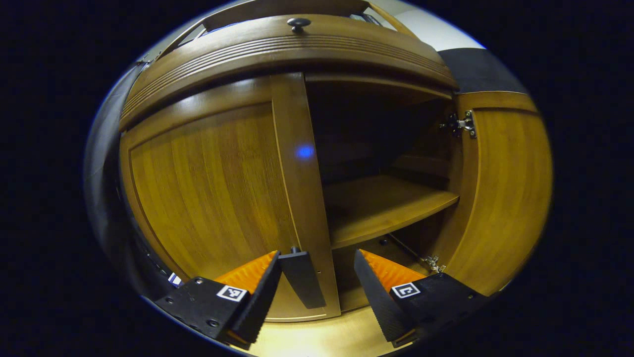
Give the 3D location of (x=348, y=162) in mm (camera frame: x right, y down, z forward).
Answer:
(98, -62, 465)

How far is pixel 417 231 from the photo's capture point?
1.202 ft

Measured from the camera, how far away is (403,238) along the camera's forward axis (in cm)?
43.7

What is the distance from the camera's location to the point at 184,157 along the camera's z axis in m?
0.12

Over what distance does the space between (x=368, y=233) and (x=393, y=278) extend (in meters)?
0.10

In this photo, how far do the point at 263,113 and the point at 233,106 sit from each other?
0.105ft

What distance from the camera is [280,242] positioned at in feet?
0.54

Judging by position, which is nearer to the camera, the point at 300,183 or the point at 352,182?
the point at 300,183

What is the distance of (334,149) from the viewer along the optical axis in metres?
0.45

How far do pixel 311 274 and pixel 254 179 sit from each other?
0.398ft

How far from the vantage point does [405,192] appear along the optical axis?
0.953ft

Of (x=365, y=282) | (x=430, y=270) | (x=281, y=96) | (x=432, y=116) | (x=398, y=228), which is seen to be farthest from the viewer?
(x=430, y=270)

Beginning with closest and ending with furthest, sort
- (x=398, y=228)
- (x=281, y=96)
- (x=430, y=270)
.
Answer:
(x=281, y=96) < (x=398, y=228) < (x=430, y=270)

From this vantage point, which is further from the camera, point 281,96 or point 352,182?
point 352,182

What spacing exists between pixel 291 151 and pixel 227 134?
66mm

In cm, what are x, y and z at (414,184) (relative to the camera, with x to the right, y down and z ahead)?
(23.3, 0.9, 32.5)

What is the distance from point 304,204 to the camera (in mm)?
157

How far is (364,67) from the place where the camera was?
127mm

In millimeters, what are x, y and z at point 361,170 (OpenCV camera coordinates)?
(142, -37, 477)

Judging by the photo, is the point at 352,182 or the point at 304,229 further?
the point at 352,182

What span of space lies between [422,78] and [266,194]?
266 mm

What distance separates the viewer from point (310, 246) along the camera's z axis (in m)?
0.17

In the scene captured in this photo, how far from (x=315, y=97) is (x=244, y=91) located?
0.11 meters
